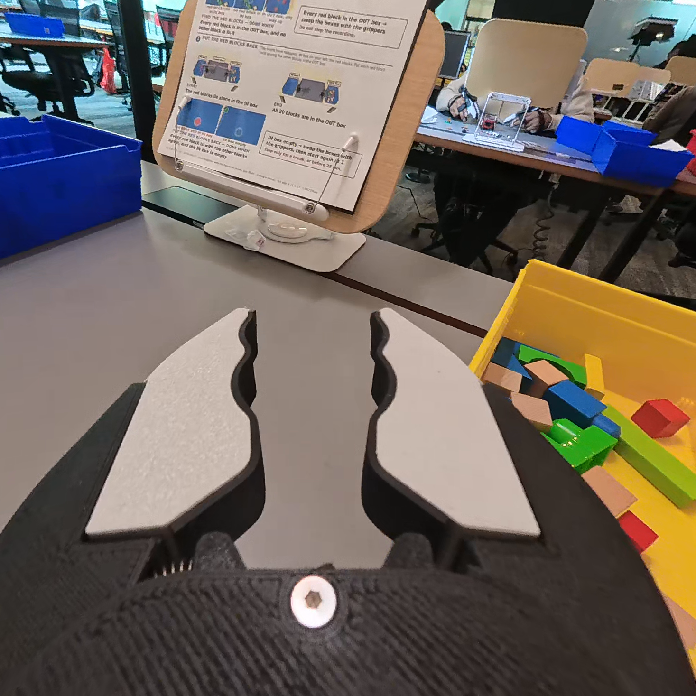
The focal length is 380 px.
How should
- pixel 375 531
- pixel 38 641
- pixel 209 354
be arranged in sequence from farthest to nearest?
pixel 375 531, pixel 209 354, pixel 38 641

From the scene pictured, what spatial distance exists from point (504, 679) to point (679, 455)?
0.429 metres

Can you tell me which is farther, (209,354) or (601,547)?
(209,354)

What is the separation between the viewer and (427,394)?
0.302 ft

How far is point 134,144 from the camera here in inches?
20.83

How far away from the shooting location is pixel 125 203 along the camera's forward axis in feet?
1.800

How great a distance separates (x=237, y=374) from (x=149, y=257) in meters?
0.468

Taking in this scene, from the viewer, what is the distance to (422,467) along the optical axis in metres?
0.075

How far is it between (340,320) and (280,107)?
25.9 cm

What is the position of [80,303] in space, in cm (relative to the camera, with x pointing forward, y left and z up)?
(38.5, 29.0, 4.8)

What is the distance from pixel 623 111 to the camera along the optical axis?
330.9 centimetres

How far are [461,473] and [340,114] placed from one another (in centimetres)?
44.6

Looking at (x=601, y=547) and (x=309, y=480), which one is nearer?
(x=601, y=547)

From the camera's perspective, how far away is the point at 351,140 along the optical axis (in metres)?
0.410

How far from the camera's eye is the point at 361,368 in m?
0.388

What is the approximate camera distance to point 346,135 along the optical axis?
0.418m

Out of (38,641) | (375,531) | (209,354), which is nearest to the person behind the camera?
(38,641)

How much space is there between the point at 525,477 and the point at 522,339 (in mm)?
404

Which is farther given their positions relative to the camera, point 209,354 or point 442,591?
point 209,354

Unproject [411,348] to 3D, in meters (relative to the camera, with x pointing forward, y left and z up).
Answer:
(0.107, -0.017, 0.000)

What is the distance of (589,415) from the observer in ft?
1.112

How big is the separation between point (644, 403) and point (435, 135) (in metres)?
1.362

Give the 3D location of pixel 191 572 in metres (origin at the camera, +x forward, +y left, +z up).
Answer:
(0.052, 0.022, -0.031)
